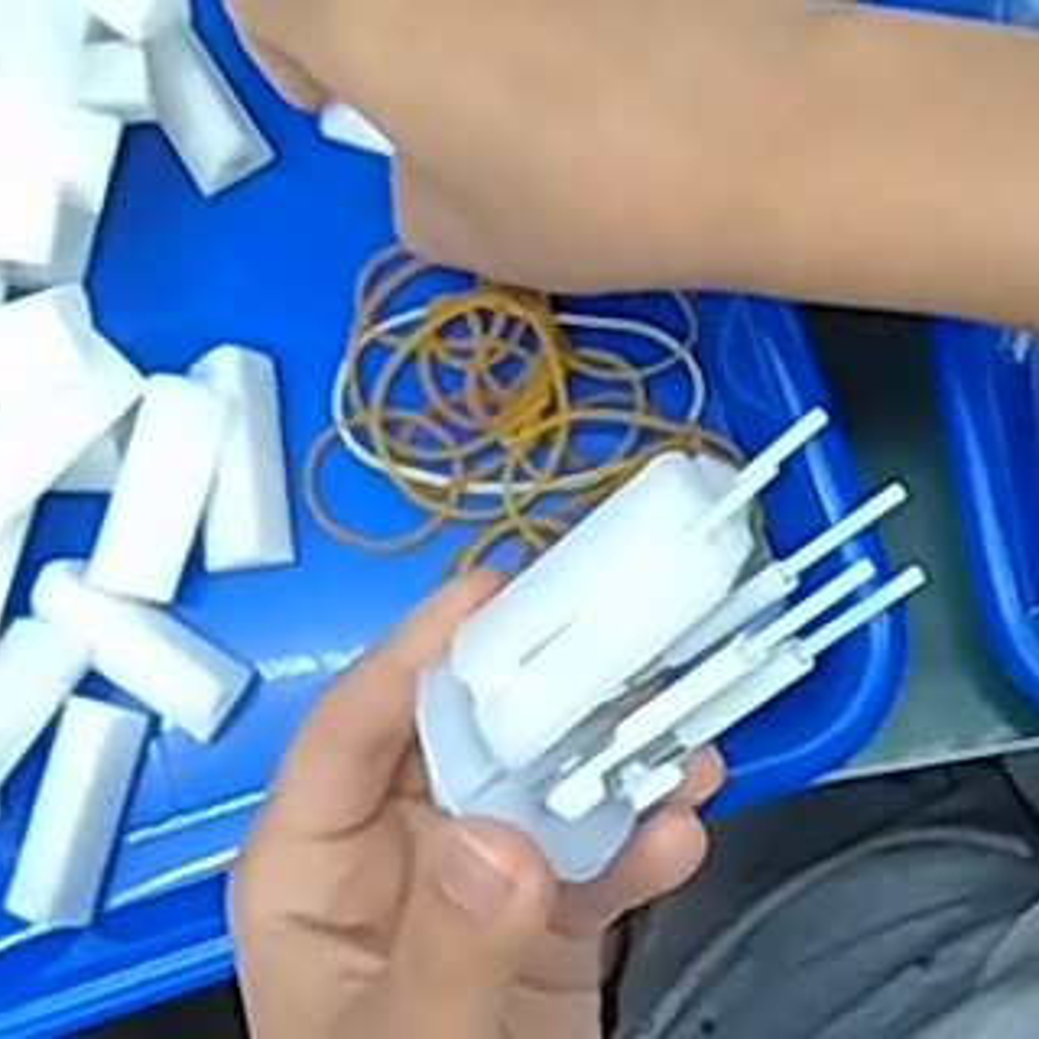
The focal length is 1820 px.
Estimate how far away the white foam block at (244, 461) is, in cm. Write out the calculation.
Edges: (227, 343), (250, 570)
Physical span ≈ 4.8 cm
Span in pixels = sqrt((250 - 227)^2 + (570 - 343)^2) = 228 px
Depth = focal length * physical span / span in pixels = 1820 * 4.8 / 228 = 38.3 cm
